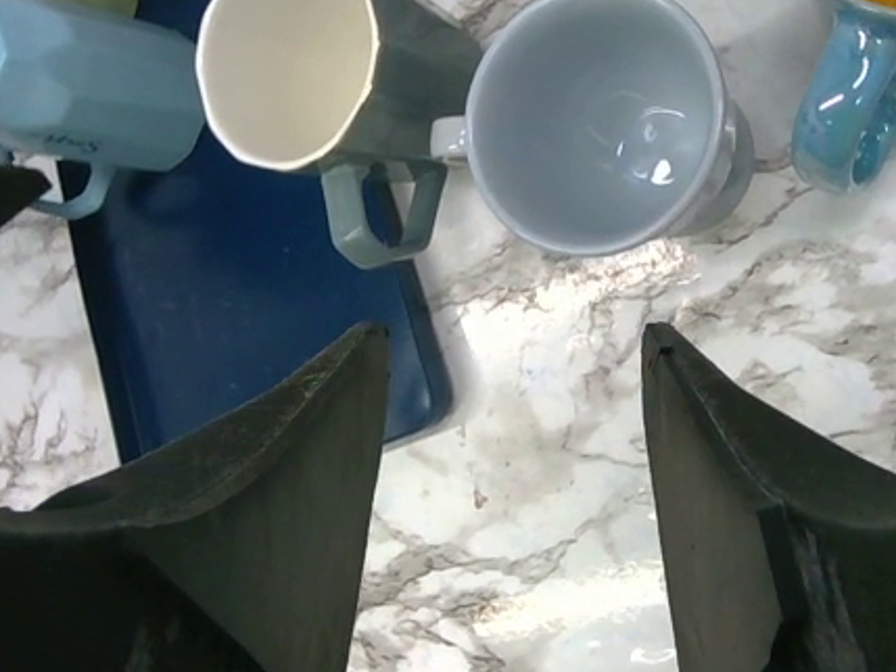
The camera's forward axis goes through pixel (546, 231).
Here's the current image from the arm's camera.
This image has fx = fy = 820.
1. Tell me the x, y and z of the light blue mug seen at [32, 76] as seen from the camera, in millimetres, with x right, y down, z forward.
(-237, -72, 375)
